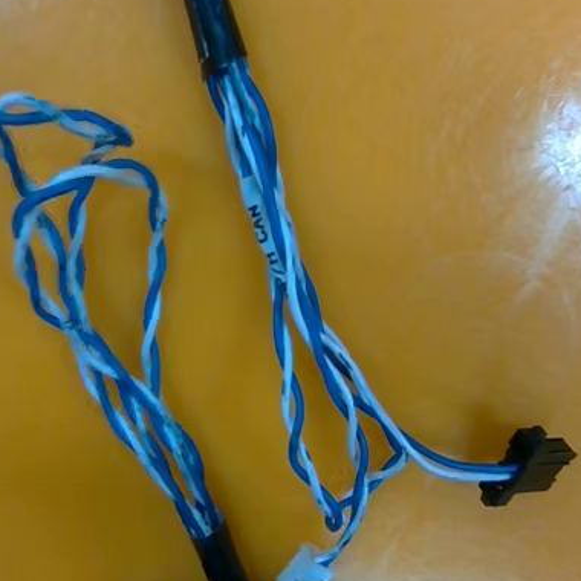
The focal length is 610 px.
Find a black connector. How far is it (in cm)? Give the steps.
Pixel: (532, 460)
Endpoints: (494, 506), (551, 437)
Size in the image = sqrt((551 - 494)^2 + (506 - 437)^2) = 89 px
True size: about 1.3 cm
Distance = focal length * true size / size in the image = 610 * 1.3 / 89 = 8.9 cm
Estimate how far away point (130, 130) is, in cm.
7.8
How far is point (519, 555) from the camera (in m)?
0.098
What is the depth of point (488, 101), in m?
0.078
